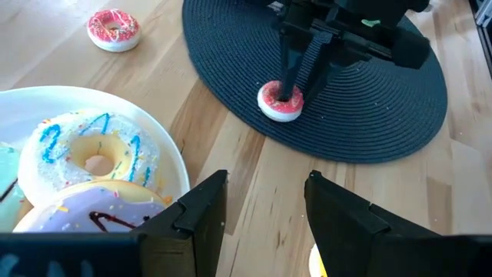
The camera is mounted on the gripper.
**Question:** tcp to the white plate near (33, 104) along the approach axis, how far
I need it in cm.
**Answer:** 9.7

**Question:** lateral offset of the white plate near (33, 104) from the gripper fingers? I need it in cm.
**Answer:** left: 18.1

